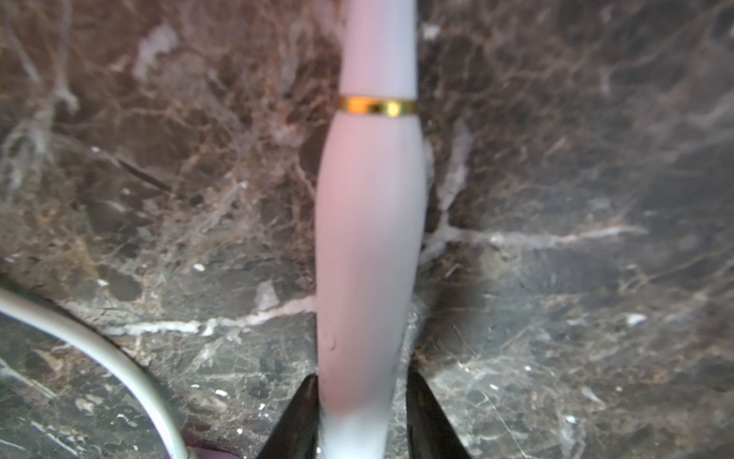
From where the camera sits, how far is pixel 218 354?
10.5 cm

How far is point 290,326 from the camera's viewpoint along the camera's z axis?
0.093 m

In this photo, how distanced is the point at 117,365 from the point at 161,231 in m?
0.076

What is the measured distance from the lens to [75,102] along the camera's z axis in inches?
2.70

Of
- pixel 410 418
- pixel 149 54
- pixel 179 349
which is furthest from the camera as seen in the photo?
pixel 179 349

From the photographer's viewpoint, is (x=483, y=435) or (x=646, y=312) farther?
(x=483, y=435)

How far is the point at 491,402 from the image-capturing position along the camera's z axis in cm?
9.6

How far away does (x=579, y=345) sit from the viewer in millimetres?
80

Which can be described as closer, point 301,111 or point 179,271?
point 301,111

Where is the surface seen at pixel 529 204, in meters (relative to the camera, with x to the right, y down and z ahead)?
(0.039, -0.006, 0.065)

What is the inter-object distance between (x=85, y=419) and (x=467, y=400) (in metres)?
0.216

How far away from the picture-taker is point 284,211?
0.074 metres

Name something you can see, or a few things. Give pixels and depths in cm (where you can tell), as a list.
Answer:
- electric toothbrush [370,239]
- table [152,198]: 7.8 cm

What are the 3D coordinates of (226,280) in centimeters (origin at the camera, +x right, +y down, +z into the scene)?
(-4.8, 1.6, 8.8)

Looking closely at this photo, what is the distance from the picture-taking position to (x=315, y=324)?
9.1 cm

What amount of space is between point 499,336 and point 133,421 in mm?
196

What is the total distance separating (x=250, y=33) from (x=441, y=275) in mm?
72

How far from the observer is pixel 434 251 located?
7.3cm
